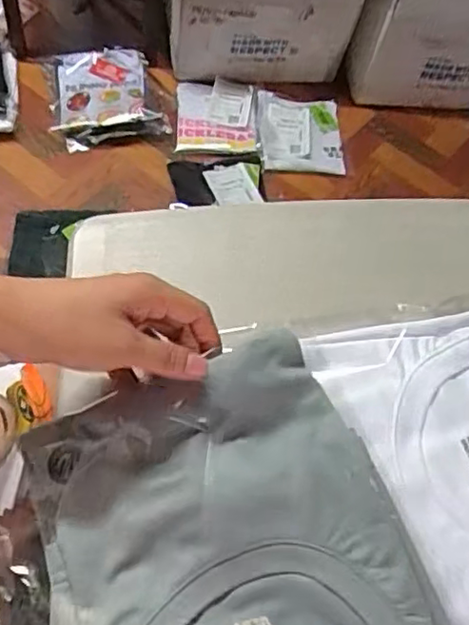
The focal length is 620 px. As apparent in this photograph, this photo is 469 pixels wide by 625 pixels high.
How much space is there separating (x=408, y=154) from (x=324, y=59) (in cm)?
31.9

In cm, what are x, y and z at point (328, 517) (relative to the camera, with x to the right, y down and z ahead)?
(5.4, 11.9, 36.4)

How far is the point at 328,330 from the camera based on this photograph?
0.459m

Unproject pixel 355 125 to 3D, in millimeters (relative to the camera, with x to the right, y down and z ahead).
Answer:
(305, -474, 1568)

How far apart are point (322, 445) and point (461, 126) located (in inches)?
56.76

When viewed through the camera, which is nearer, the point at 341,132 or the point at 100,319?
the point at 100,319

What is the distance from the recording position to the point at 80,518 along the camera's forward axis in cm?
36.3

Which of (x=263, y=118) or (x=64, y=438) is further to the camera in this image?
(x=263, y=118)

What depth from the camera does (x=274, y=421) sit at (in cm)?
39.1

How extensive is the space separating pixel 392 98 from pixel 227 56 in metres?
0.444

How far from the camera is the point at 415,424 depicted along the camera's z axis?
424mm

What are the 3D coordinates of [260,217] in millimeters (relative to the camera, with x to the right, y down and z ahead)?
(21, -78, 508)

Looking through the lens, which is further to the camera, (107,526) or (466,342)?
(466,342)

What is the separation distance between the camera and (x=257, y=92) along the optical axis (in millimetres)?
1539

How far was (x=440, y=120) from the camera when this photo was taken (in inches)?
63.88

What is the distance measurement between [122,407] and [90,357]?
0.058m

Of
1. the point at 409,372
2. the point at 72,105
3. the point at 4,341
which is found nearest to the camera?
the point at 4,341

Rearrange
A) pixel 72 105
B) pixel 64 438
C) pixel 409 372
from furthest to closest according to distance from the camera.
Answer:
pixel 72 105 → pixel 409 372 → pixel 64 438

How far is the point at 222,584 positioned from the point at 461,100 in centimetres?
157.0

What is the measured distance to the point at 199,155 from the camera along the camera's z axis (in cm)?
147.6

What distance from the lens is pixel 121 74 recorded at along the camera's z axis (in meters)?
1.548

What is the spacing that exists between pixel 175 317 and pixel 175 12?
4.179ft

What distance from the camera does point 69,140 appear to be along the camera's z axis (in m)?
1.443
